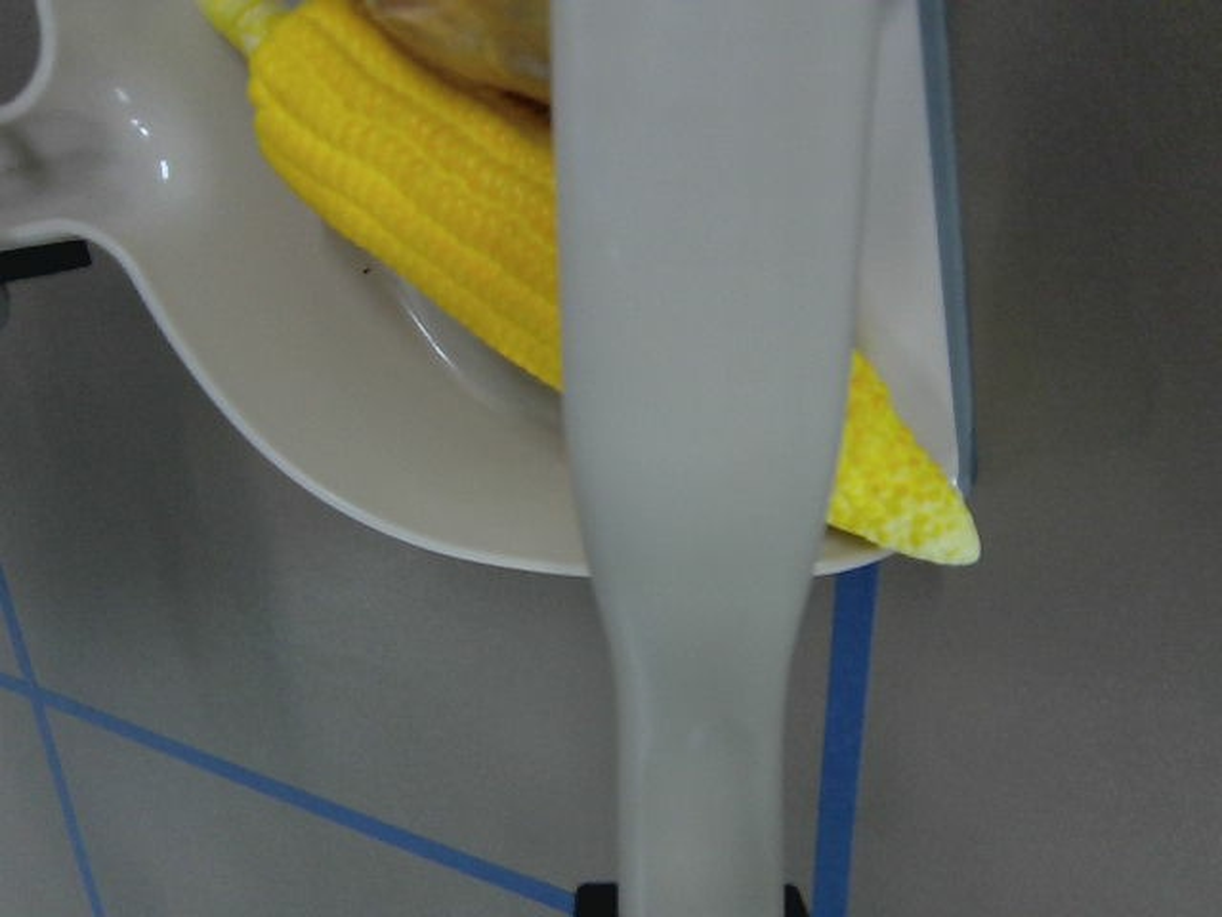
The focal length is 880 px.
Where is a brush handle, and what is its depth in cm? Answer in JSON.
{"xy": [711, 115], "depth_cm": 8.8}
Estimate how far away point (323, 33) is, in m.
0.18
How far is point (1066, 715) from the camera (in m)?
0.21
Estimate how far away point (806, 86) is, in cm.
9.0
